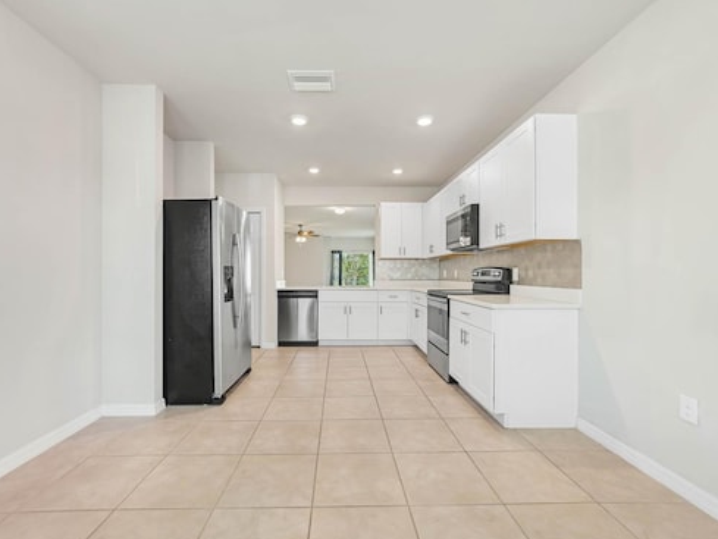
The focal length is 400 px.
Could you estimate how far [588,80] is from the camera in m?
2.71

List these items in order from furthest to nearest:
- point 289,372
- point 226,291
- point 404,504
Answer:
1. point 289,372
2. point 226,291
3. point 404,504

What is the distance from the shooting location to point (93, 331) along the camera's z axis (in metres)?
2.82

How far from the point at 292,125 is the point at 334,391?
2527mm

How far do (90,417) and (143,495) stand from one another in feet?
4.17

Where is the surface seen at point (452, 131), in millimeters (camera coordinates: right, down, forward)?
(930, -1375, 4044)

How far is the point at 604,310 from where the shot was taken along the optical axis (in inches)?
98.9

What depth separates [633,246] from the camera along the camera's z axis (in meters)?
2.28

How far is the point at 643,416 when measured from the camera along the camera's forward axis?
2.19 m

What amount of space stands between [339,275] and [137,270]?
29.3ft

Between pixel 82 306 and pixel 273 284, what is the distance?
10.4ft

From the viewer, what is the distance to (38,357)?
2.31 meters

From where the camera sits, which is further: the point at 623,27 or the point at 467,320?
the point at 467,320

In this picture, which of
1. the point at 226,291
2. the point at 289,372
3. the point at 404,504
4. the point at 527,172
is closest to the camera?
the point at 404,504

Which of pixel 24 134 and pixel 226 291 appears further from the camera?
pixel 226 291

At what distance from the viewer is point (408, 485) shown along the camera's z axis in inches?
78.6

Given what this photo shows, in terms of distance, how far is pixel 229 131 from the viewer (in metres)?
3.96

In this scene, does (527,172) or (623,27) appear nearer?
(623,27)

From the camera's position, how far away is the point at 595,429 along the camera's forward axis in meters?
2.57

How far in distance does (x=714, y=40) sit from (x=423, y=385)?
3054 mm

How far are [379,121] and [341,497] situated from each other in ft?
10.2

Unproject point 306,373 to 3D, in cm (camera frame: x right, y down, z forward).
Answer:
(-58, 113, 425)

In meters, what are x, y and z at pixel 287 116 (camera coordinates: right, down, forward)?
(-0.66, -1.38, 3.60)
